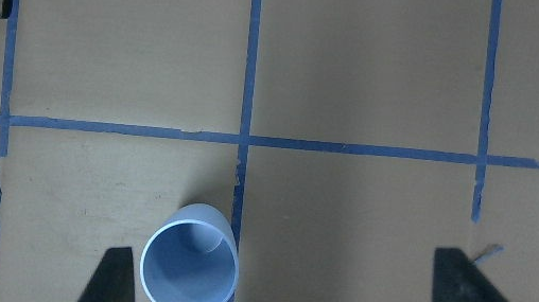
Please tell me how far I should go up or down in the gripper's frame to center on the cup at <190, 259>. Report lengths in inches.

The gripper should go 5.9in down.

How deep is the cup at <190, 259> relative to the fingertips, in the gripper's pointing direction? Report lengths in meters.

The cup at <190, 259> is 0.310m ahead.

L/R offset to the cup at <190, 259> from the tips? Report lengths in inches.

For the cup at <190, 259>: 2.5in to the left.

